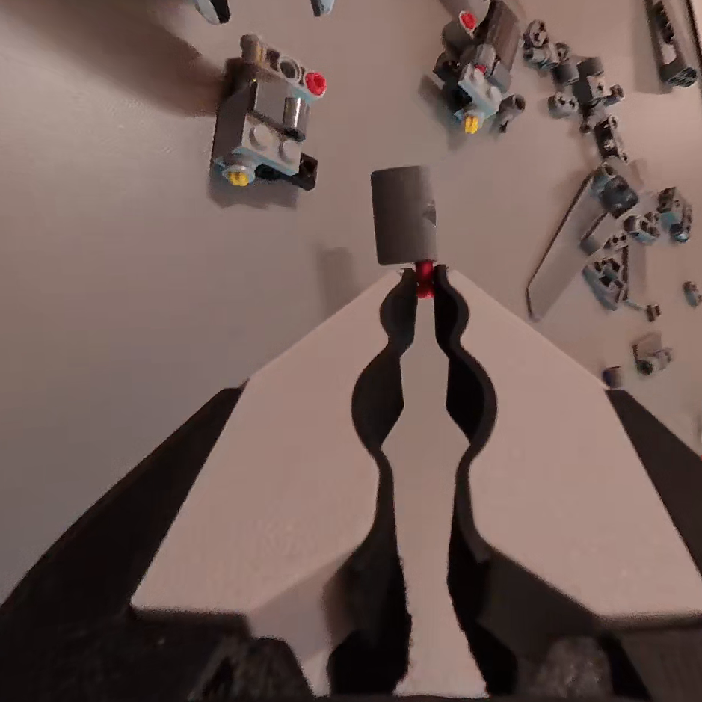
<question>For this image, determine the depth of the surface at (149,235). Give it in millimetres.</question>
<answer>Maybe 141 mm.</answer>
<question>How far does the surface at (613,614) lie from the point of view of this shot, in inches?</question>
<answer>The surface at (613,614) sits about 2.4 in away.</answer>
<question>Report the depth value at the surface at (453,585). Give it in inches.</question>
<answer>About 6.7 in from the camera.</answer>
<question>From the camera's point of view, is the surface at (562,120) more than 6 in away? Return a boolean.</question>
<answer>true</answer>
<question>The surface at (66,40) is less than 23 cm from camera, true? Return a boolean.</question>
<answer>true</answer>
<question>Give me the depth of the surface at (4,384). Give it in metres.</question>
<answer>About 0.123 m.</answer>
